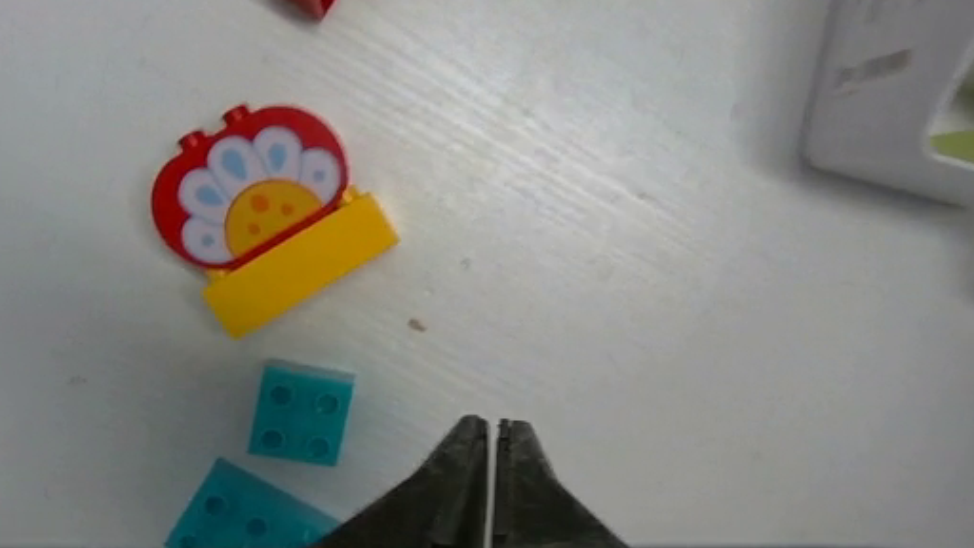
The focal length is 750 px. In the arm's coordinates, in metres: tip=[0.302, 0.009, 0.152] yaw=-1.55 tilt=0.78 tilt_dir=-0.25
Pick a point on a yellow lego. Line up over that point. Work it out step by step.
Yellow lego: at (250, 295)
Going straight down, the gripper lands at: (415, 346)
Error right in the picture ~ -0.057 m
Error up in the picture ~ 0.022 m
Picture right, in the arm's axes = (cos(yaw), sin(yaw)) = (cos(-1.55), sin(-1.55)) = (0.021, -1.000)
Picture up, in the arm's axes = (-sin(yaw), cos(yaw)) = (1.000, 0.021)
Move = error right * picture right + error up * picture up = -0.057 * (0.021, -1.000) + 0.022 * (1.000, 0.021) = (0.021, 0.057) m
Goal = tip + move = (0.302, 0.009) + (0.021, 0.057) = (0.323, 0.066) m
Distance to move = sqrt(0.021**2 + 0.057**2) = 0.061 m
Lined up to begin with (within 0.02 m)? 0.061 >= 0.02, so no
